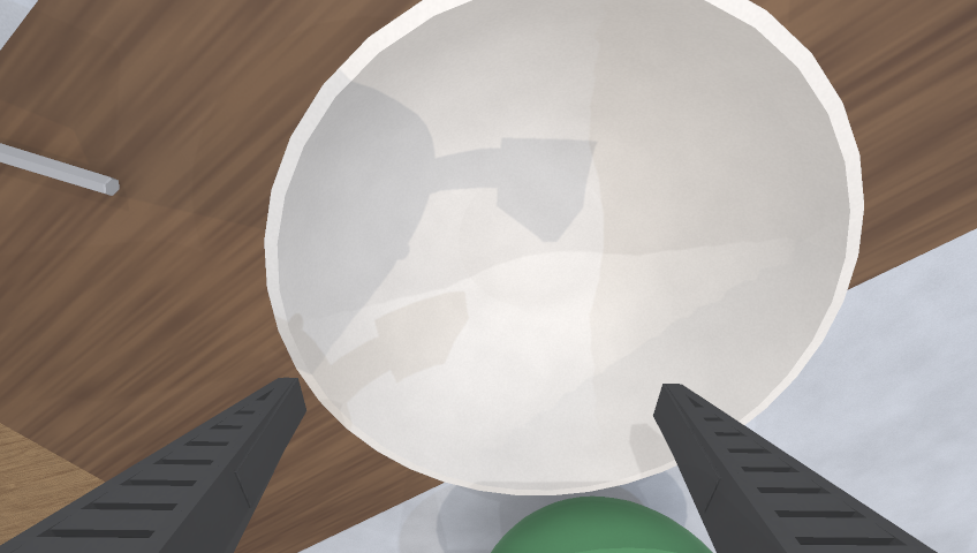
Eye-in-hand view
wrist image vertical delta from the tool axis to the bowl located at (560, 232)	up: 2.1 cm
the bowl located at (560, 232) left/right of gripper	right
the surface at (398, 323) L-R distance from jaws	left: 3.2 cm
the surface at (710, 269) offset from gripper (L/R)	right: 7.9 cm
remaining stroke from fingertips to the surface at (398, 323)	4.7 cm
tool tip to the surface at (86, 15)	16.8 cm
gripper advance to level with the bowl located at (560, 232)	6.6 cm
